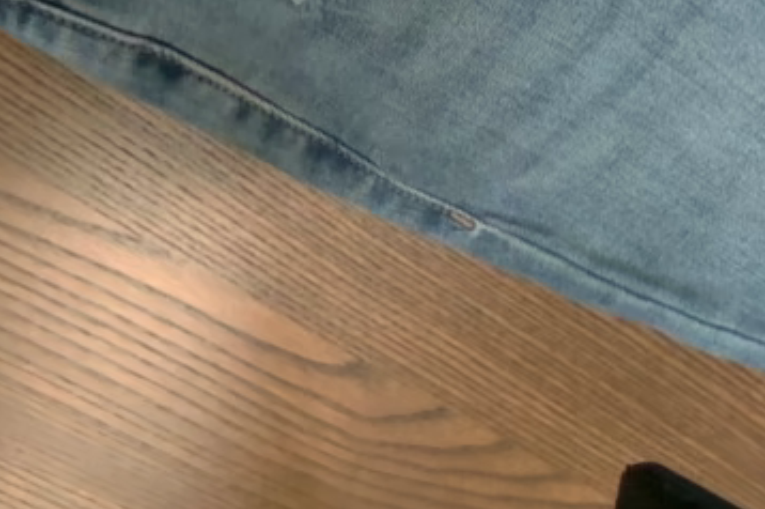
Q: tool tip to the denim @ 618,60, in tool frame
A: right: 8.9 cm, then up: 3.2 cm, then forward: 12.7 cm
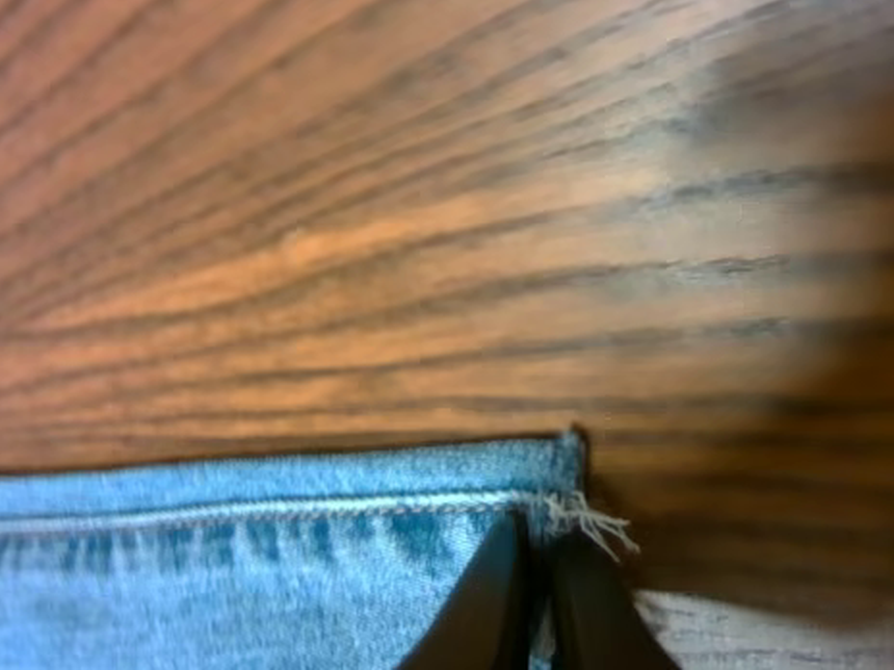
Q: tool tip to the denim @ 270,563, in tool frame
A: left: 4.8 cm, then down: 1.5 cm, then forward: 1.2 cm
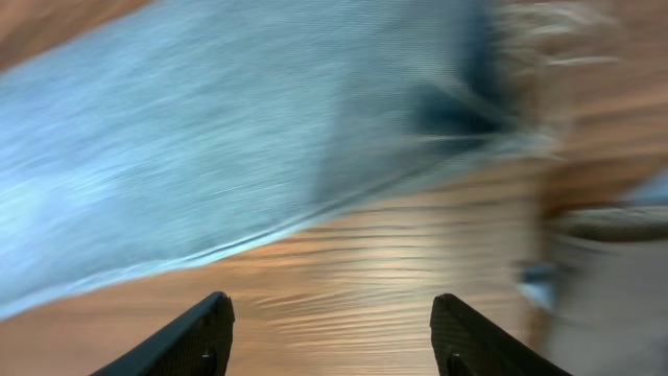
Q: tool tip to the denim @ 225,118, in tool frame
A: left: 4.8 cm, then up: 3.5 cm, then forward: 8.1 cm
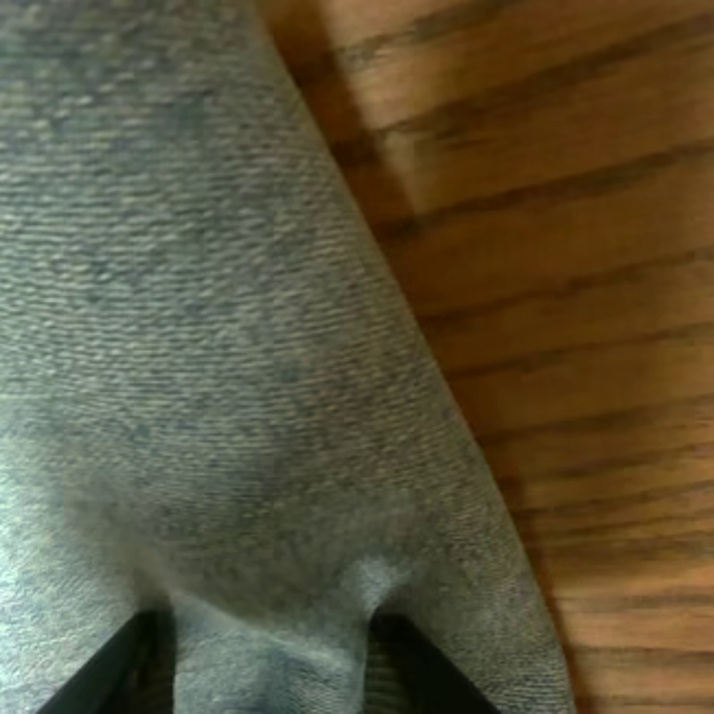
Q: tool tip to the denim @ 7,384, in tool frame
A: left: 3.0 cm, then up: 3.8 cm, then forward: 0.2 cm
